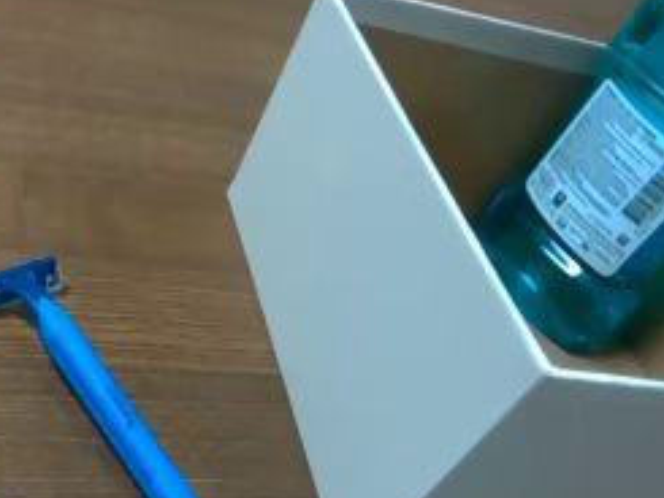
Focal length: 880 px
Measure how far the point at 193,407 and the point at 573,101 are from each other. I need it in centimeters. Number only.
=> 21.5
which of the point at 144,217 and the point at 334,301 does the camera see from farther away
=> point at 144,217
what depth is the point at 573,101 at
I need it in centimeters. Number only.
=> 40.3
